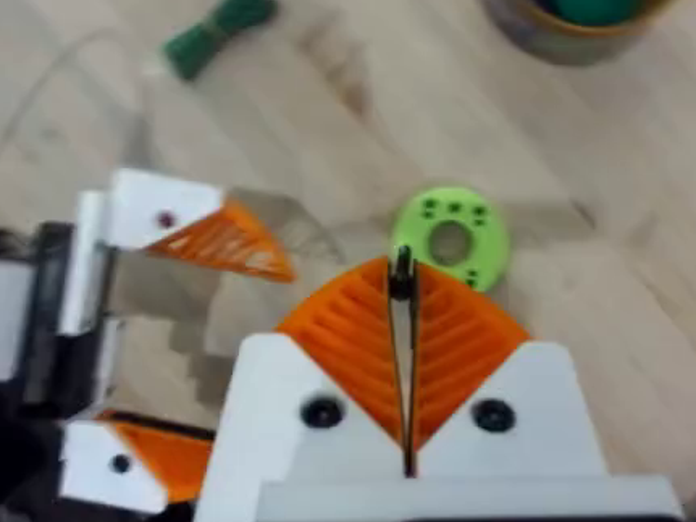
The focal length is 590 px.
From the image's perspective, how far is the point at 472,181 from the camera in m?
0.466

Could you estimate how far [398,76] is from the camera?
0.465 metres

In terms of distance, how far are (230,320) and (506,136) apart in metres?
0.268

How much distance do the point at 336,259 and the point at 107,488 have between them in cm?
23.4

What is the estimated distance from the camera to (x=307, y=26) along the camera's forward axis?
469 millimetres

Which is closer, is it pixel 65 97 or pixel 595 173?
pixel 595 173

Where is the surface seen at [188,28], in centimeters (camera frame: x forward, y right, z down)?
(47.7, -12.5, -18.4)

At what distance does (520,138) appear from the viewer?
46.1 centimetres

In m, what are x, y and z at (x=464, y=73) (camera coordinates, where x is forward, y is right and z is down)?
(0.461, 0.092, -0.149)

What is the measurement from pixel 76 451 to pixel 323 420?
0.789ft

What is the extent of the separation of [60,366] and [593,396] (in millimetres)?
385

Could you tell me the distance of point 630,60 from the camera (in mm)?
449

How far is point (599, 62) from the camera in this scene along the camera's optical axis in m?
0.451

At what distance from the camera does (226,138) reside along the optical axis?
481 mm

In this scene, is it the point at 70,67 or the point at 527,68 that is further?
the point at 70,67

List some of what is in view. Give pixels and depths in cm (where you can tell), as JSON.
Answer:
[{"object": "screw", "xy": [401, 272]}, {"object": "lime disc", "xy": [448, 238], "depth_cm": 46.9}]

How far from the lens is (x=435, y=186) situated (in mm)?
469
